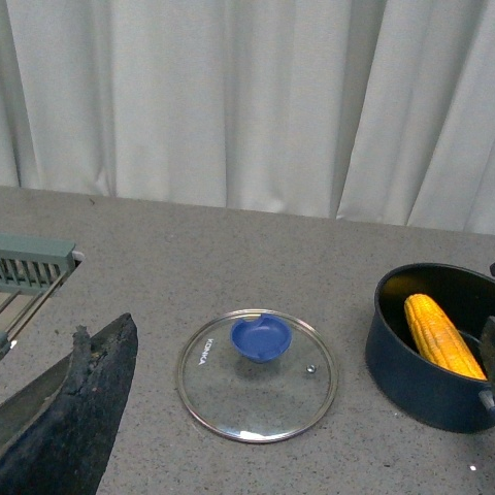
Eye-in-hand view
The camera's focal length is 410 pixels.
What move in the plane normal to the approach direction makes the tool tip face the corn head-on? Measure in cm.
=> Move the gripper 16.3 centimeters to the right and 21.5 centimeters down.
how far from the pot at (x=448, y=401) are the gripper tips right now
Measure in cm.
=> roughly 32.7 centimeters
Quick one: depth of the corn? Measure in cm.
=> Somewhere near 40.8 centimeters.
